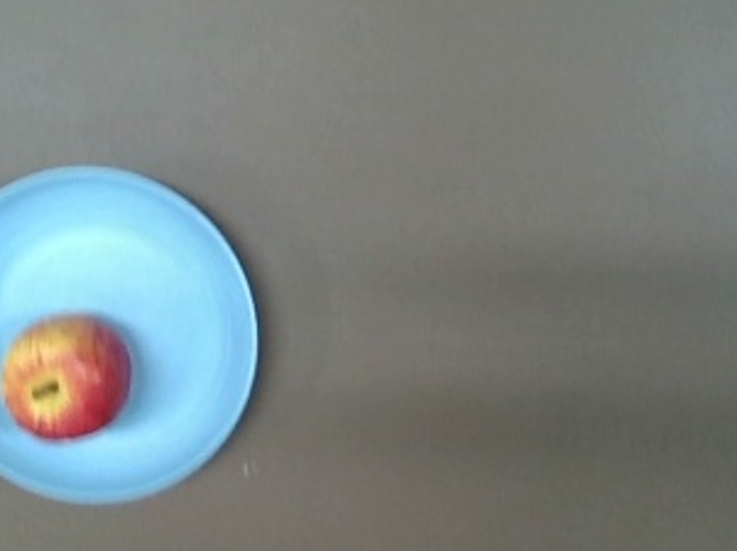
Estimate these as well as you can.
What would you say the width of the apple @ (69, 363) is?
Approximately 7.0 cm.
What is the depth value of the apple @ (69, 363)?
I'd estimate 52.7 cm.
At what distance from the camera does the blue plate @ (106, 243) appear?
I'd estimate 57.3 cm.
